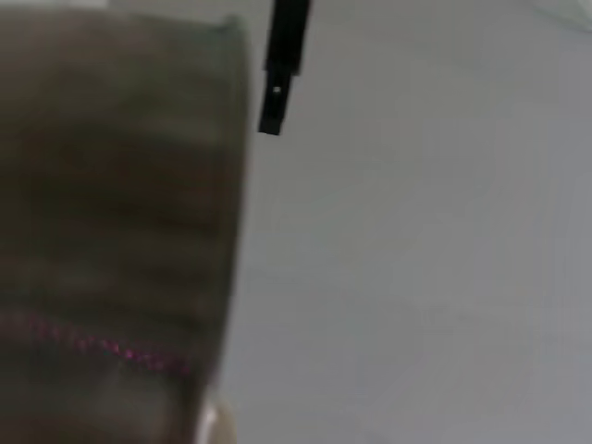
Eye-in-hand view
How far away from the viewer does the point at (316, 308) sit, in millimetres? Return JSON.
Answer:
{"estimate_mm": 612}
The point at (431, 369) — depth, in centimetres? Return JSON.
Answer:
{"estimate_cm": 61.5}
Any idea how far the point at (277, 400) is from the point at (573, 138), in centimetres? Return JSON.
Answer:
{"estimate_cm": 50.3}
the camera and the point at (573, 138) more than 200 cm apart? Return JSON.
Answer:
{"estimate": false}
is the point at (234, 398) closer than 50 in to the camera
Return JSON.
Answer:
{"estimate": true}
